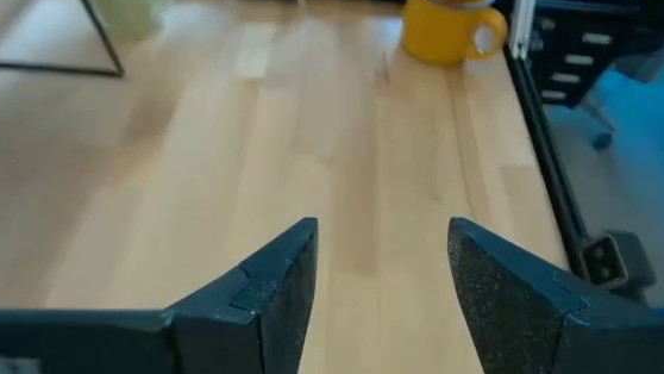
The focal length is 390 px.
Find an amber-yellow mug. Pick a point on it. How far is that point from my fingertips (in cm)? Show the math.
Where the fingertips would meet: pixel (381, 232), depth ≈ 11.0 cm
Amber-yellow mug: pixel (455, 27), depth ≈ 48.3 cm
Ahead = object depth − fingertip depth = 48.3 − 11.0 = 37.3 cm
Right of the fingertips ≈ 12.7 cm
Down from the fingertips ≈ -19.1 cm
Distance = √(ahead² + right² + down²) = √(37.3² + 12.7² + (-19.1)²) = 43.8 cm
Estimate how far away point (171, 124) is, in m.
0.441
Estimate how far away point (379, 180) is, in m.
0.419
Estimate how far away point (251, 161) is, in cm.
42.0
